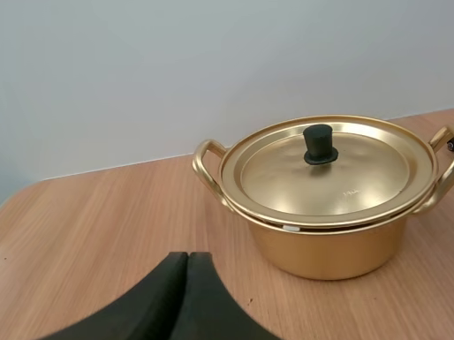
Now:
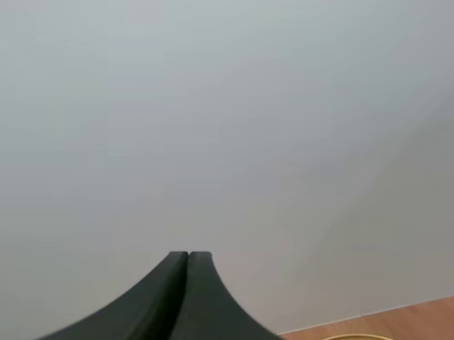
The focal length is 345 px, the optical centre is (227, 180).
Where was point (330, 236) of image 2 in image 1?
[309, 21]
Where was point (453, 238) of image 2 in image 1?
[451, 39]
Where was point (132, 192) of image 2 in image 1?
out of view
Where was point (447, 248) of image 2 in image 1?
[441, 51]
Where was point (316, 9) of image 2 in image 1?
out of view
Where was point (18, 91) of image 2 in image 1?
out of view
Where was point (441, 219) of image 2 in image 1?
[443, 10]
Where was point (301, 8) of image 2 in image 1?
out of view
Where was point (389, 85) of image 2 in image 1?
out of view
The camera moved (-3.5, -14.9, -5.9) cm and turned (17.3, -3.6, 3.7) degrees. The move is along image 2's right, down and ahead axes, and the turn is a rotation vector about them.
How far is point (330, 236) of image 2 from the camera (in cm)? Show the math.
In image 1: (309, 21)
Lens distortion: small
With the camera's turn undone = (309, 21) rotated by (-17.3, 3.6, -3.7) degrees = (318, 128)
Shift in y = 128 - 236 = -108 px
Pixels from centre = 128 - 180 = -52 px
Depth = (focal length · move down - pixels from centre · move ahead) / shift = (345 · (-14.9) - (-52) · (-5.9)) / (-108) = (-5140.5 - 306.8) / (-108) = -5447.3 / (-108) = 50.4 cm
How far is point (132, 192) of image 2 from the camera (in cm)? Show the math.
In image 1: out of view, so can't triangulate
Depth ≈ 47.4 cm
